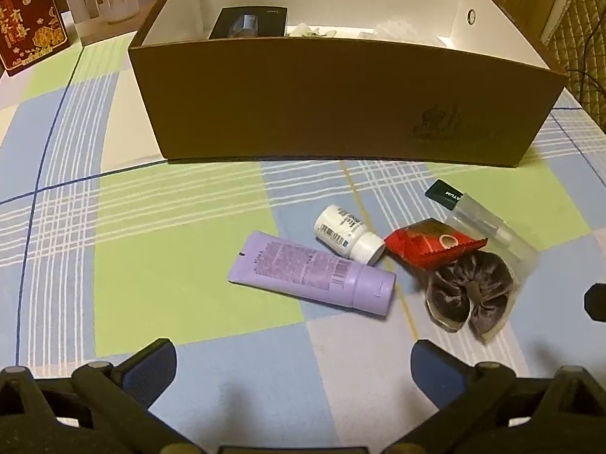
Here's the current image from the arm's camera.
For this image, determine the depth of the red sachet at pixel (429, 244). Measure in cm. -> roughly 22.9 centimeters
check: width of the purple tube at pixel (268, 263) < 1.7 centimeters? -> no
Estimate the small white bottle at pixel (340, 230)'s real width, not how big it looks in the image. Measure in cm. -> roughly 2.8 centimeters
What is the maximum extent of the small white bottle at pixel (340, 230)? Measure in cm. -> roughly 5.1 centimeters
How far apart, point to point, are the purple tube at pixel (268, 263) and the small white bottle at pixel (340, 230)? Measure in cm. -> roughly 5.4 centimeters
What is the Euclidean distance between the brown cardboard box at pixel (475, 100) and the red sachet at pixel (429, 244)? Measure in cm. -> roughly 13.3 centimeters
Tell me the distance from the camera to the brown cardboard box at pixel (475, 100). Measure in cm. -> roughly 26.3 centimeters
